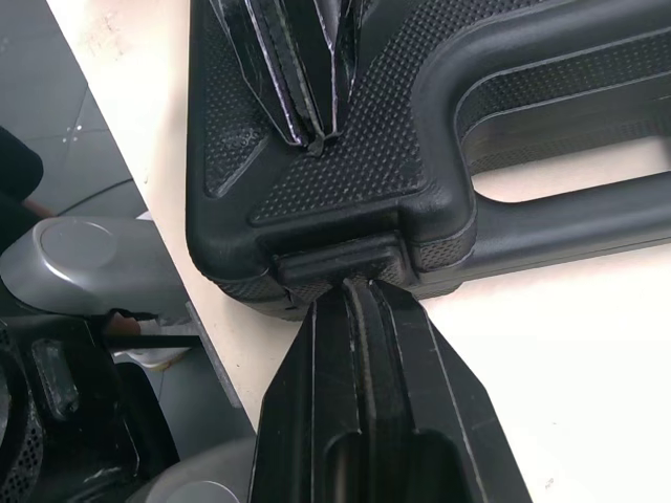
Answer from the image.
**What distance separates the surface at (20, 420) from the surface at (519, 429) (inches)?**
around 10.4 inches

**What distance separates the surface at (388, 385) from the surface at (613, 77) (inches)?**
around 3.7 inches

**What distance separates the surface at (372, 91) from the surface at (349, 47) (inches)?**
around 0.5 inches

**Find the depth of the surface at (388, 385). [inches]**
around 2.4 inches

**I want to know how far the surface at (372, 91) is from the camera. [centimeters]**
around 9.1 centimeters

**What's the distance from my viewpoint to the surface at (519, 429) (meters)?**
around 0.110 meters

